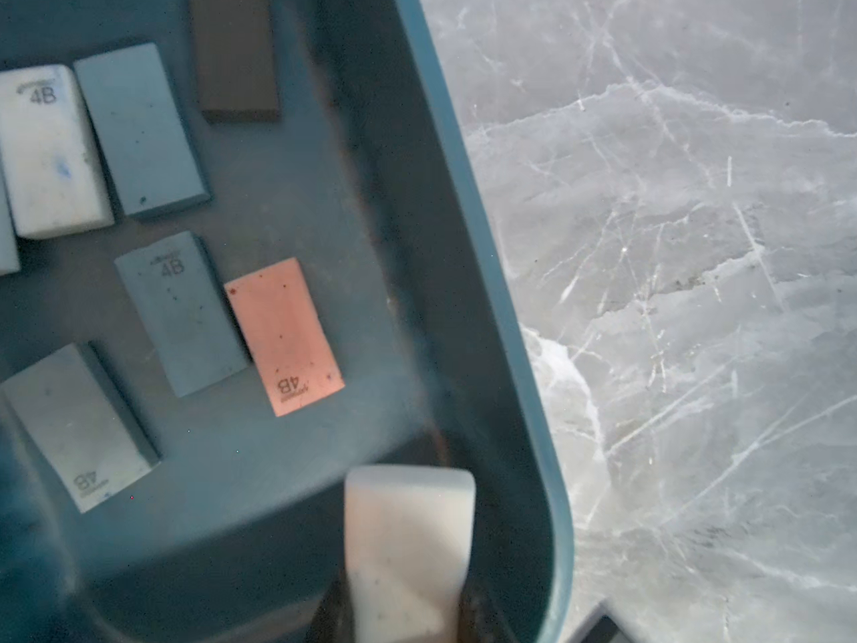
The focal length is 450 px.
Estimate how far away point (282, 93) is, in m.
0.153
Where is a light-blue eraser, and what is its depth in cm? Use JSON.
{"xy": [158, 182], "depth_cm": 14.0}
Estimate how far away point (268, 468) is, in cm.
15.9
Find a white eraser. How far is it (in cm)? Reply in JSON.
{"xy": [33, 99], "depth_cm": 13.3}
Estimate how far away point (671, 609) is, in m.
0.193
